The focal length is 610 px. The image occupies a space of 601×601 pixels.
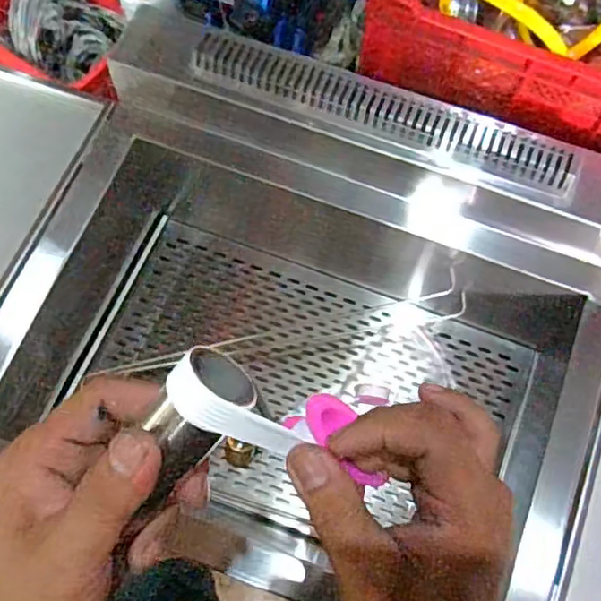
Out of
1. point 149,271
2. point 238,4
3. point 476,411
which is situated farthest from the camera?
point 238,4

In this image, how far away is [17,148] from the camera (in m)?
0.994

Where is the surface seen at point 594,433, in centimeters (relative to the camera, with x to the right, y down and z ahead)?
(33.0, 14.9, 64.8)

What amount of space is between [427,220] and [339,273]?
15.2cm

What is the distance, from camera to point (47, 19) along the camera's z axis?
165.9cm

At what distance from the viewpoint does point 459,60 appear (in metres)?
0.726

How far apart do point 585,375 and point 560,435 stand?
75mm

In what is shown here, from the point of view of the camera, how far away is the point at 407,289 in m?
0.882

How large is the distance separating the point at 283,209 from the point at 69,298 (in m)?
0.339

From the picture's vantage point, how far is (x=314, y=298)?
0.909m

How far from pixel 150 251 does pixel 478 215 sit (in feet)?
1.614

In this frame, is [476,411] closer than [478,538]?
No

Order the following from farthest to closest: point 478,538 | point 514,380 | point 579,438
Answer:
point 514,380 → point 579,438 → point 478,538

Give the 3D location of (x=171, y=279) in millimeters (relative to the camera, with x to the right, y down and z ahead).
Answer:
(-193, -30, 935)

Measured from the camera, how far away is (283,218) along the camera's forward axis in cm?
94.7

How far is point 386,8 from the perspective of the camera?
72.0 cm

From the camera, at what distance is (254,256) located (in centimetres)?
95.0

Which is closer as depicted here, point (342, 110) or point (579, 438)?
point (579, 438)

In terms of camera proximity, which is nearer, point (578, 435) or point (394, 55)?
point (578, 435)

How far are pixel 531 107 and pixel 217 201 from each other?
0.476m

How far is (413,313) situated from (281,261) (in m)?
0.219

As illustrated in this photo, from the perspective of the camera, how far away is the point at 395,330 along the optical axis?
2.854 feet

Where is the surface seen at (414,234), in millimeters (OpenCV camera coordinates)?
(166, -94, 877)
